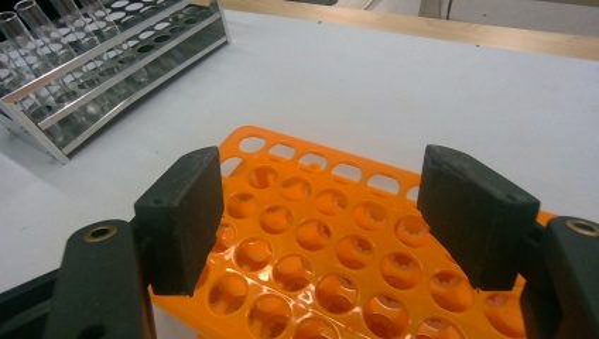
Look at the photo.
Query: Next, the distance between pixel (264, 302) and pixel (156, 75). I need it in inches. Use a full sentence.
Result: The segment joining pixel (264, 302) and pixel (156, 75) has a length of 11.5 inches.
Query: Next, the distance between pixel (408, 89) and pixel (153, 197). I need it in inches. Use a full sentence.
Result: The segment joining pixel (408, 89) and pixel (153, 197) has a length of 11.5 inches.
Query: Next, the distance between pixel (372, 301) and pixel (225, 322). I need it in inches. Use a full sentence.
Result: The segment joining pixel (372, 301) and pixel (225, 322) has a length of 2.6 inches.
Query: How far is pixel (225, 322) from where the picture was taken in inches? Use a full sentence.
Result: The camera sees pixel (225, 322) at a depth of 5.2 inches.
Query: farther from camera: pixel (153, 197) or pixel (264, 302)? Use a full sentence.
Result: In this photo, of pixel (153, 197) and pixel (264, 302), the more distant one is pixel (264, 302).
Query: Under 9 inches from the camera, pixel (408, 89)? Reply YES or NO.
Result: NO
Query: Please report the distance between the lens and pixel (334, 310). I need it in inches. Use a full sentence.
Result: In this image, the depth of pixel (334, 310) is roughly 5.4 inches.
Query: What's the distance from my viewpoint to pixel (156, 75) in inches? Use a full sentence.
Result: The estimated depth of pixel (156, 75) from the camera is 13.2 inches.
